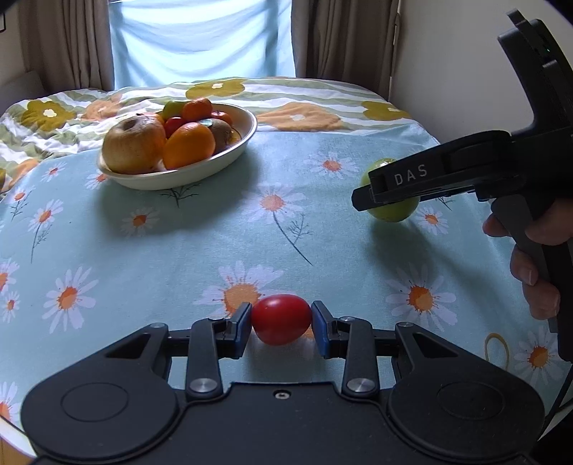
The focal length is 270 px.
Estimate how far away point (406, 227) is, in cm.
23.3
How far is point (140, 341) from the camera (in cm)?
8.7
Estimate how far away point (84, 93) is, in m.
1.012
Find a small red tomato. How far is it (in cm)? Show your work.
Pixel: (281, 319)
Edges: (274, 294), (290, 343)
Size in pixels = √((290 - 274)² + (343 - 294)²) = 52 px
Real size ≈ 2.7 cm
Distance from the camera = focal length · real size / size in pixels = 270 · 2.7 / 52 = 14.0 cm
